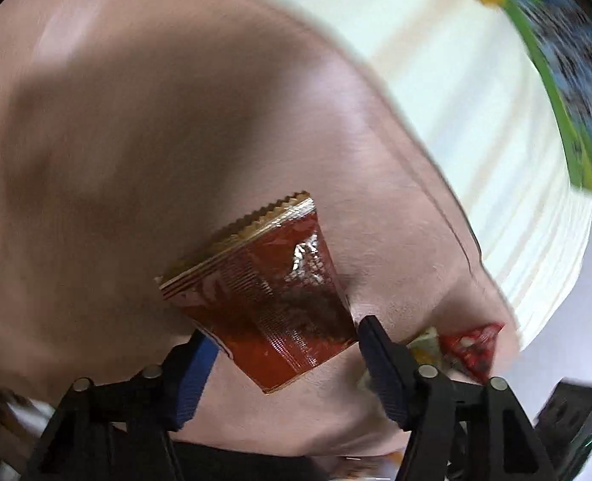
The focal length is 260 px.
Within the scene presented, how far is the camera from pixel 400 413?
63 mm

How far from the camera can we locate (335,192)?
3.95 inches

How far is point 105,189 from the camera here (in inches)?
2.91

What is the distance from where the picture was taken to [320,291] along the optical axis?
0.109m

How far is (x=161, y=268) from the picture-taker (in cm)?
9.2

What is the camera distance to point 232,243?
0.092 m

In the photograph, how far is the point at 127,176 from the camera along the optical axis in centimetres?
7.5

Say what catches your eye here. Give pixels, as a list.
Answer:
- red-brown sachet [273,296]

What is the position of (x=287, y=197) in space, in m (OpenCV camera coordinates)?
(-0.003, -0.016, 0.095)

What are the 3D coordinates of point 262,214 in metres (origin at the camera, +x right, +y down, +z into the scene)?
(-0.012, -0.010, 0.094)

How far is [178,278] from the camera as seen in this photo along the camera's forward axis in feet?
0.301
